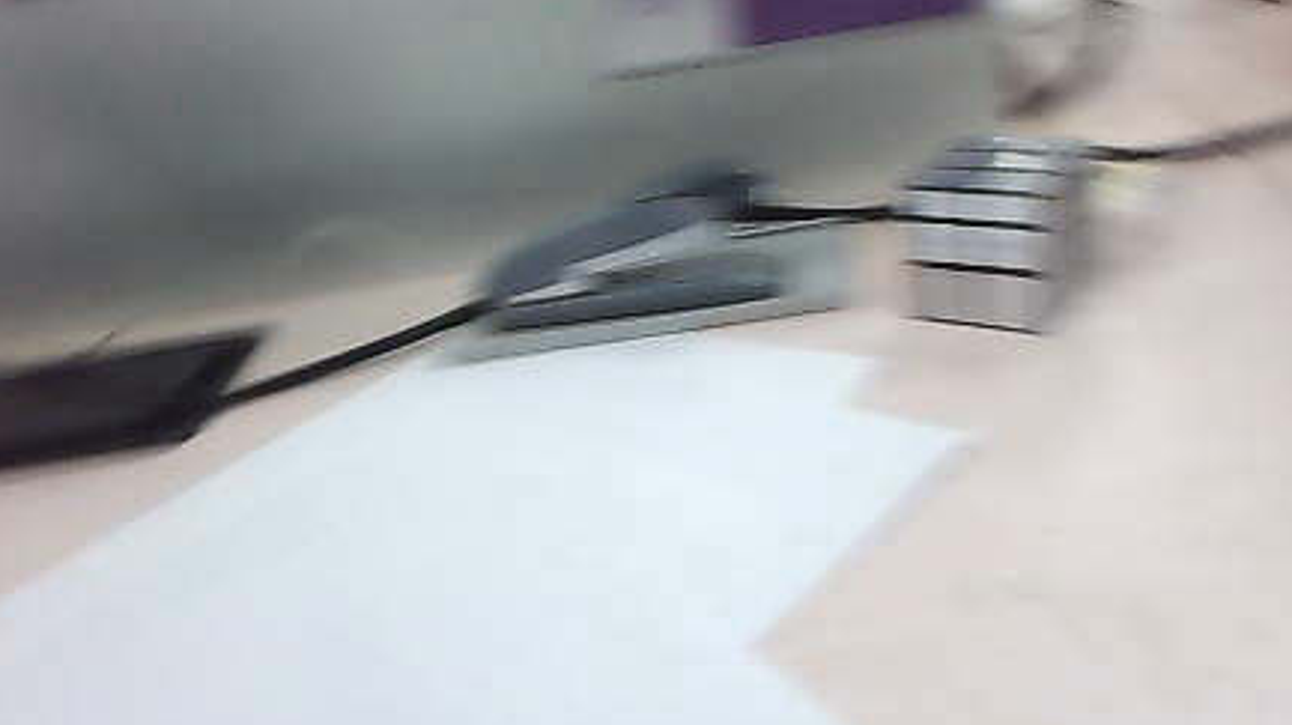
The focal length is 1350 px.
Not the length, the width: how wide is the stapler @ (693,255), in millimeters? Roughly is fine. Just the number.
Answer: 57
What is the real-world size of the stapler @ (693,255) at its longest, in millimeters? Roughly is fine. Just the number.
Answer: 164
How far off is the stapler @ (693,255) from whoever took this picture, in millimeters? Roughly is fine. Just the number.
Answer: 585
